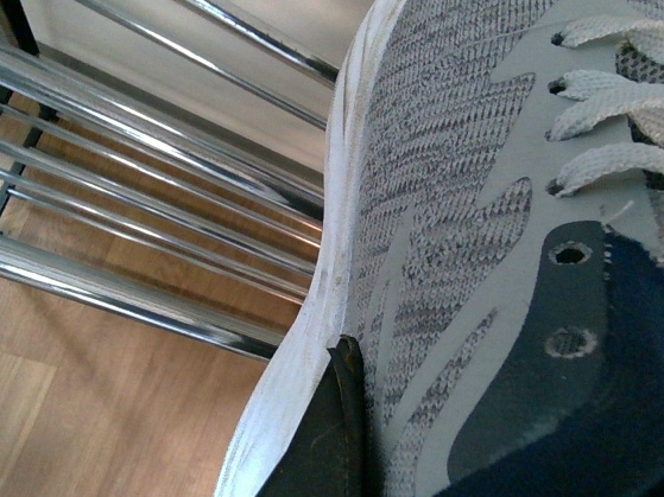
Q: Please tell me the depth of the point at (431,202) as seen from the camera. Use m. Number only.
A: 0.090
Q: Estimate the camera's range to the point at (341,416). Use m. Number only.
A: 0.075
Q: depth from camera for the point at (290,476)
Use m. Number only.
A: 0.068
Q: Find the depth of the point at (601,40). Use m. Number only.
A: 0.093
